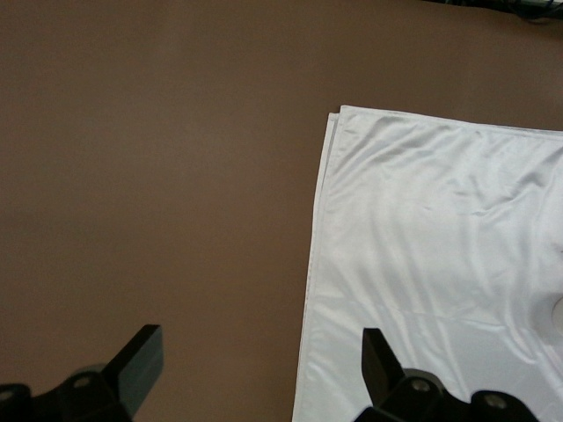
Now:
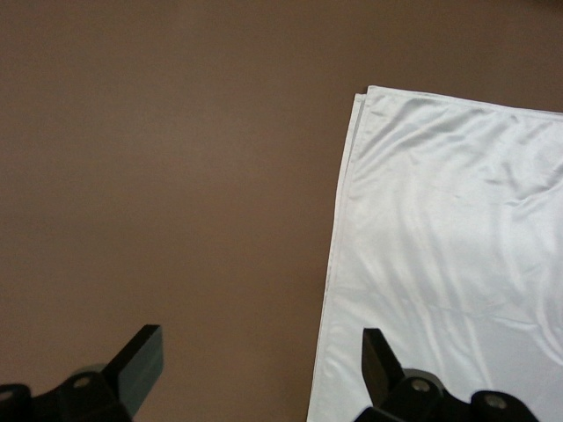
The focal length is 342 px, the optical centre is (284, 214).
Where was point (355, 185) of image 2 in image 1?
[331, 199]
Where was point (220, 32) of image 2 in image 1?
[199, 56]
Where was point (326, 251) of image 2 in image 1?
[306, 262]
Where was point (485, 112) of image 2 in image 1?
[451, 128]
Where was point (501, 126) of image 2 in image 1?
[467, 141]
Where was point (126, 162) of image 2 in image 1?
[113, 181]
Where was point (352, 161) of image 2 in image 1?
[327, 176]
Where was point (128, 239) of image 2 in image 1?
[117, 255]
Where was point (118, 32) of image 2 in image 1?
[102, 58]
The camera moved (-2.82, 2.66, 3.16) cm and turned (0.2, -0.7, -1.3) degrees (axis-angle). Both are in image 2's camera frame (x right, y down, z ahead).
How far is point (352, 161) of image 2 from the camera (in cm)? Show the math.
Same point in image 1: (327, 176)
Lens distortion: small
With the camera's turn undone = (327, 176) rotated by (-0.2, 0.7, 1.3) degrees = (332, 178)
Disparity in x = 332 − 352 = -20 px
Pixels from centre = 332 − 284 = 48 px
Depth = (focal length × move right − pixels from centre × move ahead) / disparity = (342 × (-2.82) − 48 × 3.16) / (-20) = (-964.44 − 151.68) / (-20) = -1116.12 / (-20) = 55.8 cm
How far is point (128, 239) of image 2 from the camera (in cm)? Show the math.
Same point in image 1: (117, 255)
Lens distortion: small
With the camera's turn undone = (117, 255) rotated by (-0.2, 0.7, 1.3) degrees = (121, 252)
Disparity in y = 252 − 239 = 13 px
Pixels from centre = 252 − 214 = 38 px
Depth = (focal length × move down − pixels from centre × move ahead) / disparity = (342 × 2.66 − 38 × 3.16) / 13 = (909.72 − 120.08) / 13 = 789.64 / 13 = 60.7 cm
